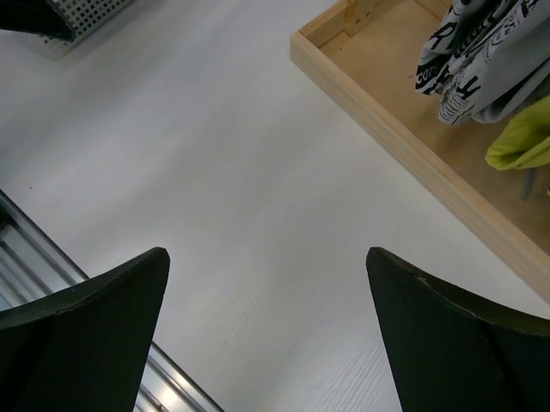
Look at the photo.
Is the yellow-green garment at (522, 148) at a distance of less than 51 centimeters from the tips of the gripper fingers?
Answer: Yes.
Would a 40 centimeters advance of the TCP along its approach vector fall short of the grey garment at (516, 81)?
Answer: No.
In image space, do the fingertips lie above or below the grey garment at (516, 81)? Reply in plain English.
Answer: In the photo, the fingertips are below the grey garment at (516, 81).
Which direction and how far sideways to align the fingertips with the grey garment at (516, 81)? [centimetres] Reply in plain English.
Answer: The sideways correction needed to align the end effector with the grey garment at (516, 81) is 20.4 centimeters to the right.
